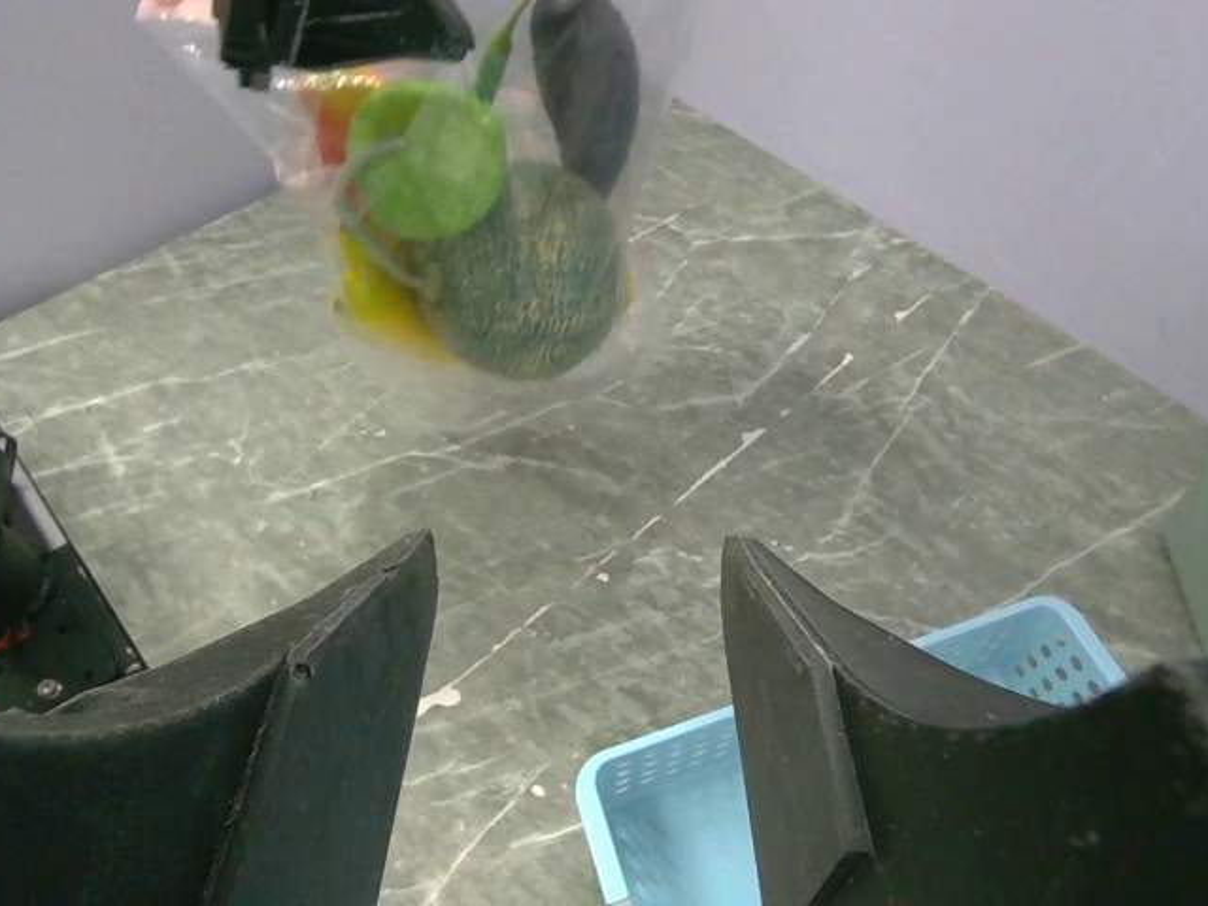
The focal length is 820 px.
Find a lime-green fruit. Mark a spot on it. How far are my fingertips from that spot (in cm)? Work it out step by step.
Where the fingertips would meet: pixel (579, 552), depth: about 14.9 cm
Lime-green fruit: pixel (427, 178), depth: about 37.0 cm
Ahead = object depth - fingertip depth = 37.0 - 14.9 = 22.1 cm
Right of the fingertips: about -7.7 cm
Down from the fingertips: about -14.1 cm
Straight-line distance = sqrt(ahead^2 + right^2 + down^2) = sqrt(22.1^2 + (-7.7)^2 + (-14.1)^2) = 27.3 cm
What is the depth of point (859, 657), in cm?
8.6
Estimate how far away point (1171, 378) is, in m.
0.656
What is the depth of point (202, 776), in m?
0.064
